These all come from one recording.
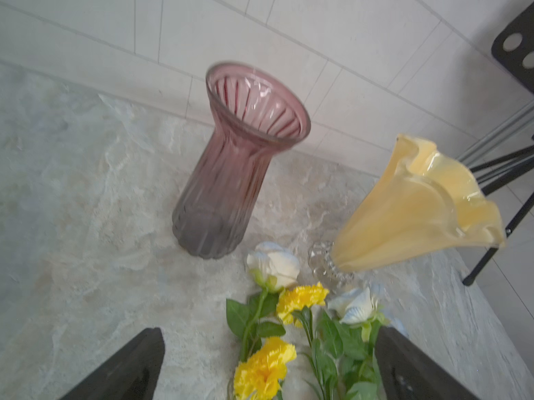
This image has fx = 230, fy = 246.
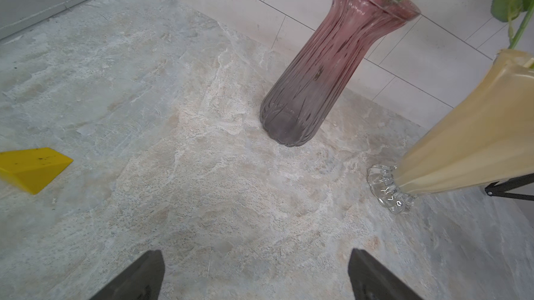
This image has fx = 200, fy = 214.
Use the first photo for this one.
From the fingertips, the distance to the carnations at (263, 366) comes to 163 mm.
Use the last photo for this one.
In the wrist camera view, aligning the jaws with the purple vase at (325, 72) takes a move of 88 mm to the right and 45 mm up.
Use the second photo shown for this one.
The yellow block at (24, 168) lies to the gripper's left.
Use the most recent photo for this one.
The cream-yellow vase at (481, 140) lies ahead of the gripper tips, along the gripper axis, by 143 mm.
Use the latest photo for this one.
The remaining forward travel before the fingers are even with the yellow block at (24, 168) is 78 mm.
